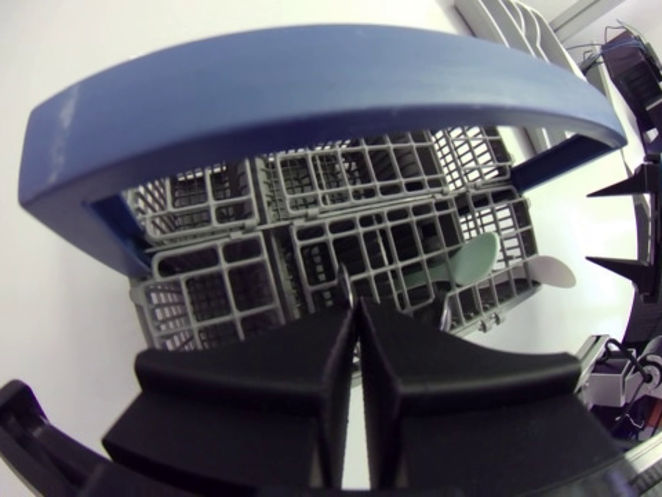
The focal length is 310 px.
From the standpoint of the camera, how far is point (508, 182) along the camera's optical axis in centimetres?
17.2

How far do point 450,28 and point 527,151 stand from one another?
0.756ft

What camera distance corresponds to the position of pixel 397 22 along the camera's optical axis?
339 mm

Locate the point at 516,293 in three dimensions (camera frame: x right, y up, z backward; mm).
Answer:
(112, -29, -166)

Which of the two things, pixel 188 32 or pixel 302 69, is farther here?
pixel 188 32

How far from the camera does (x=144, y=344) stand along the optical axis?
20.1 cm

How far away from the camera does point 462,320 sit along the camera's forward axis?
150 millimetres

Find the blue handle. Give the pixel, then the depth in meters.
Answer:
(316,95), 0.033 meters

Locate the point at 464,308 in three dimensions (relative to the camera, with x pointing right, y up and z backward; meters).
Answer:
(0.073, -0.034, -0.160)

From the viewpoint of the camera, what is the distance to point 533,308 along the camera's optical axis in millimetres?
324

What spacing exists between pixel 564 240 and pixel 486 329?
34.2cm

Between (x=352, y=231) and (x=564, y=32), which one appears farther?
(x=564, y=32)

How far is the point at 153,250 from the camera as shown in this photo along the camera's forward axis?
0.105m

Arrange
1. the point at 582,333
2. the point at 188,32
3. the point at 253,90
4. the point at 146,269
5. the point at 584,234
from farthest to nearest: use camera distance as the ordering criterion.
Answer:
1. the point at 584,234
2. the point at 582,333
3. the point at 188,32
4. the point at 146,269
5. the point at 253,90

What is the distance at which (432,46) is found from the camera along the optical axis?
38mm

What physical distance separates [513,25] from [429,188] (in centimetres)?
48.6

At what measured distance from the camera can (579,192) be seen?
41.1cm

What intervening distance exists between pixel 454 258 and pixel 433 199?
0.108 feet
